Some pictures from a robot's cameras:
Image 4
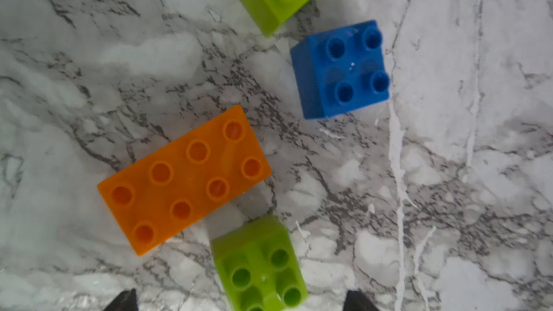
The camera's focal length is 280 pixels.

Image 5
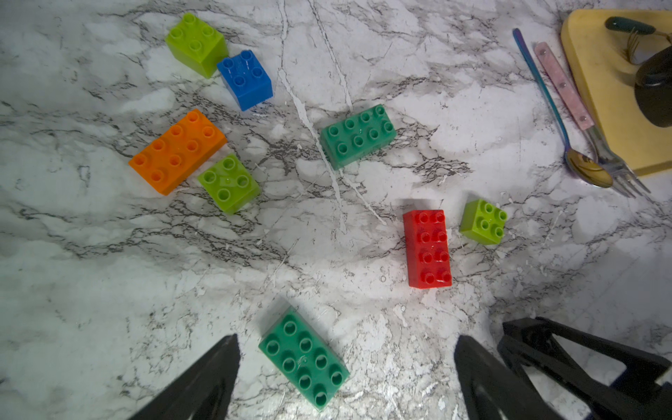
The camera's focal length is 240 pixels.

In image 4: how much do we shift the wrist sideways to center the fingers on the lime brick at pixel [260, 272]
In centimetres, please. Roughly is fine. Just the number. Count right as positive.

1

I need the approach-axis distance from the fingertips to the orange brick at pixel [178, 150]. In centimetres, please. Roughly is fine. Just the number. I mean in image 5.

12

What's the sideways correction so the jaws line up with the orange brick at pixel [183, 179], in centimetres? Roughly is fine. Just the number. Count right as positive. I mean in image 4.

-2

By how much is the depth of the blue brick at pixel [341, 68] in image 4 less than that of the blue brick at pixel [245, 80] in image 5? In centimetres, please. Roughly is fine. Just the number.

7

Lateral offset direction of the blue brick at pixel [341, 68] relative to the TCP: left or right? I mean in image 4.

right

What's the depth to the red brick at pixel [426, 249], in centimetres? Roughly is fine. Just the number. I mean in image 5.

20

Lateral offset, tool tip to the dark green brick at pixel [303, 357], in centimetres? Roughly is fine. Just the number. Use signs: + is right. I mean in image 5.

-3

